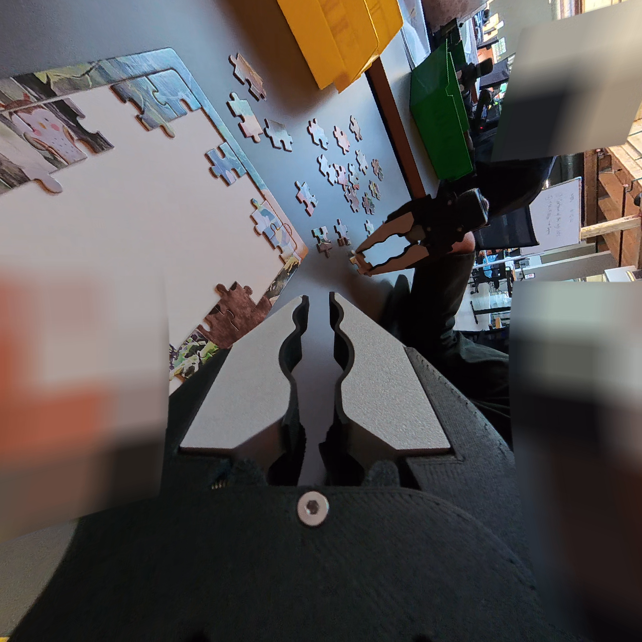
<question>I'd like to know which is nearer the camera: the spot at pixel (271, 10) or the spot at pixel (262, 184).</question>
<answer>spot at pixel (262, 184)</answer>
<question>If I drew a straight line from the spot at pixel (374, 301) to the spot at pixel (262, 184), how long would it be? [cm] Number only.</question>
<answer>26.6</answer>
<question>Which of the two, the spot at pixel (435, 79) or the spot at pixel (488, 105), is further from the camera?</question>
<answer>spot at pixel (488, 105)</answer>
